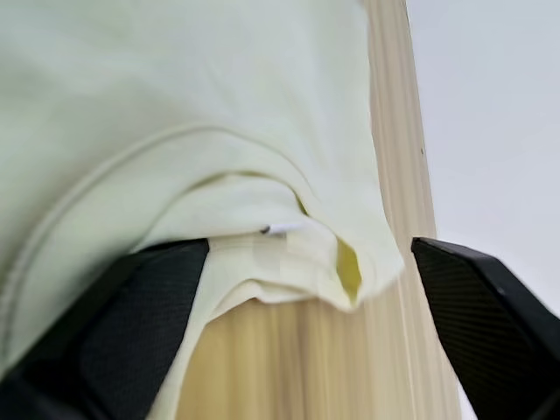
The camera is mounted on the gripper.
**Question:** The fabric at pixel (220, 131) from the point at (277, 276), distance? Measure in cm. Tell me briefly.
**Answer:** Close to 7.1 cm.

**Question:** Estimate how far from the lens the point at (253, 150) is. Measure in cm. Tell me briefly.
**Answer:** Roughly 12.8 cm.

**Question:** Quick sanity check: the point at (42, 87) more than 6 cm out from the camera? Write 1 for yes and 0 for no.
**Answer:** 1

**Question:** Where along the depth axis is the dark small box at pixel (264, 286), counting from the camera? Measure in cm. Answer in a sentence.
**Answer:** This image doesn't seem to have a dark small box in it.

